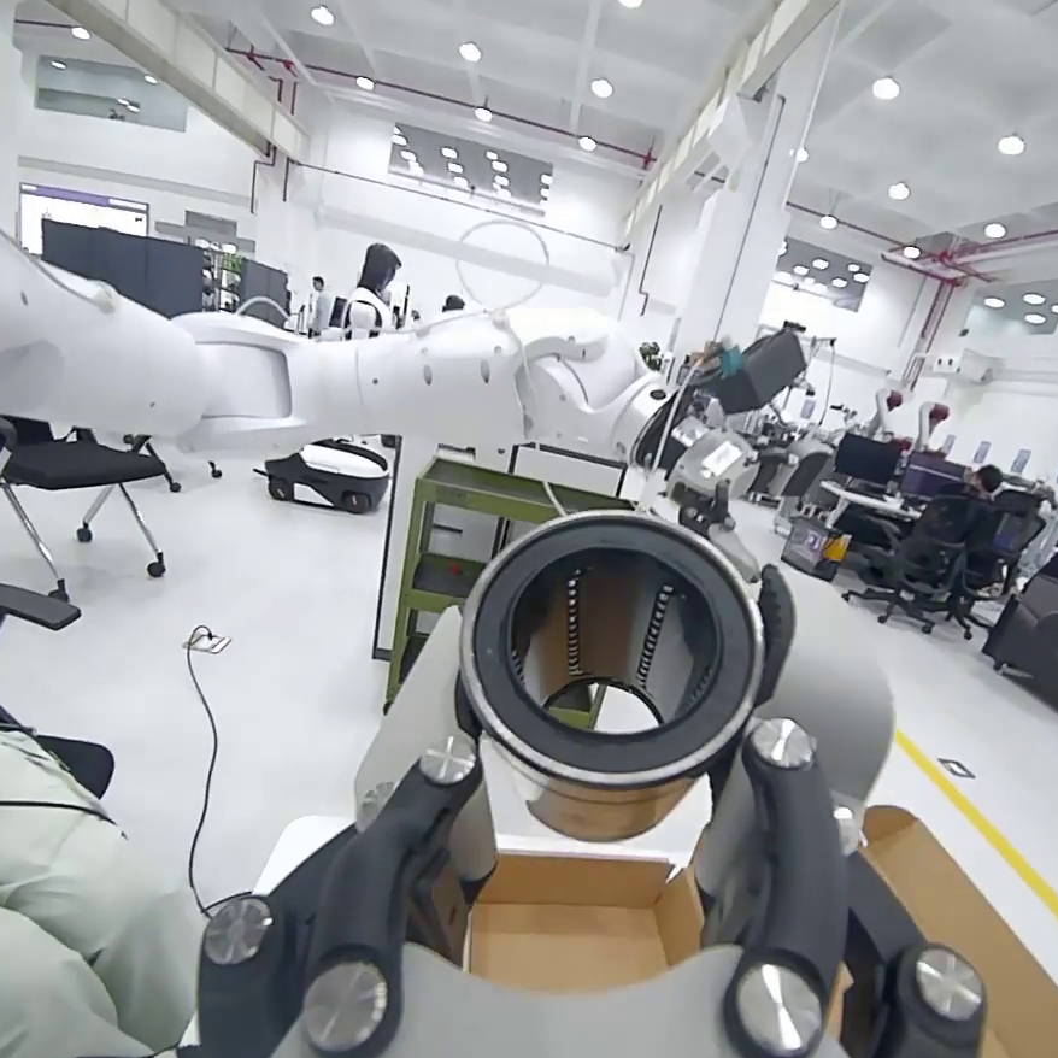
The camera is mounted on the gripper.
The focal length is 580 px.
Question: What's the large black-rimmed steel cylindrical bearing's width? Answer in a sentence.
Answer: Width-wise, the large black-rimmed steel cylindrical bearing comes in at 0.049 meters.

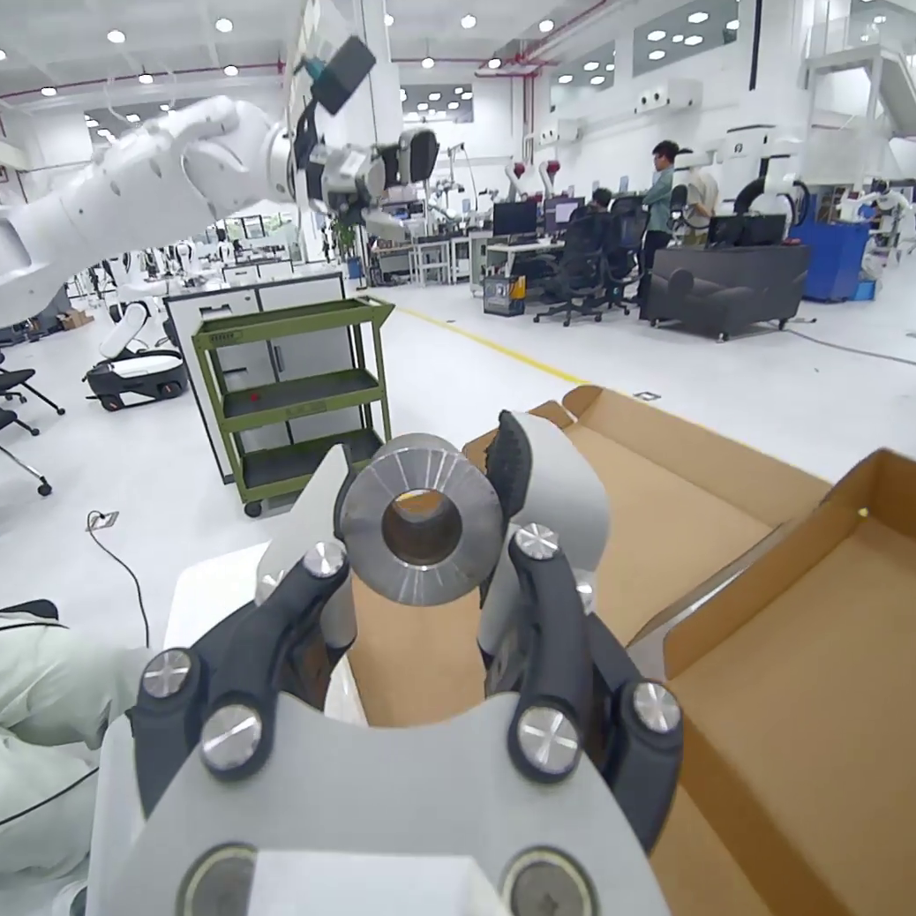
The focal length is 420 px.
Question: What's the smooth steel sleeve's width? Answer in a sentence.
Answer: Width-wise, the smooth steel sleeve comes in at 0.041 meters.

